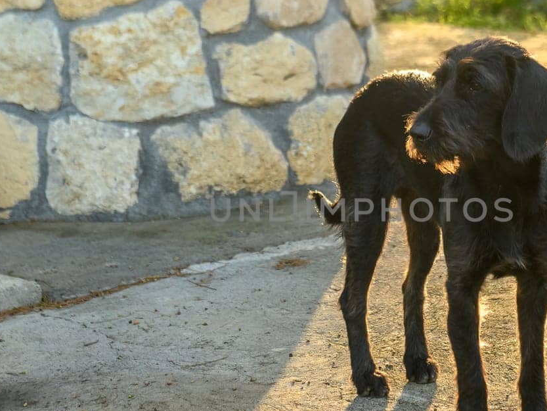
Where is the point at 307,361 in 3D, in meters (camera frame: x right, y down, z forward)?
(0.12, 0.56, 3.81)

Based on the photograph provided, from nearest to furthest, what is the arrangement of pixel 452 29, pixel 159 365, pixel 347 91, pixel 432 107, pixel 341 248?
pixel 432 107 → pixel 159 365 → pixel 341 248 → pixel 347 91 → pixel 452 29

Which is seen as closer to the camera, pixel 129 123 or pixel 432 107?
pixel 432 107

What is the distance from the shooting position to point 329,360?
3810 millimetres

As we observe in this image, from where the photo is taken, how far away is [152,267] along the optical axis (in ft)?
15.8

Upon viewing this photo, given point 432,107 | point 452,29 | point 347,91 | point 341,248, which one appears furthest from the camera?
point 452,29

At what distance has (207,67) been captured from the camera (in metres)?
5.43

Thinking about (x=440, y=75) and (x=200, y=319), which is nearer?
(x=440, y=75)

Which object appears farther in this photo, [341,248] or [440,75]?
[341,248]

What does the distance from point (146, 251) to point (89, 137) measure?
0.73 metres

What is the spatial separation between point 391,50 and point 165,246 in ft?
12.9

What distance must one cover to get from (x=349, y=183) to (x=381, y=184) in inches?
4.5

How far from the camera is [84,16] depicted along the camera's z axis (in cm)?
529

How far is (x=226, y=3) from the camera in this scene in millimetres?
5390

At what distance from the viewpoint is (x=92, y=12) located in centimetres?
528

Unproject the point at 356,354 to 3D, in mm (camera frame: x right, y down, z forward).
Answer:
(283, 506, 3551)

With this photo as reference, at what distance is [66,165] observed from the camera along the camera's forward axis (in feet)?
17.8

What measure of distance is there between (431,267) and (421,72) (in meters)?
0.71

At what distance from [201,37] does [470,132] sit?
8.51ft

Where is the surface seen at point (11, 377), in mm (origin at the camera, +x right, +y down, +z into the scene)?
(-930, 611, 3826)

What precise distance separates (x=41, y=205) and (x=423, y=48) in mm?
3980

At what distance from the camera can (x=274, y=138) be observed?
5.57 meters

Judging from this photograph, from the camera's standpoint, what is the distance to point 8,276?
4.70 m
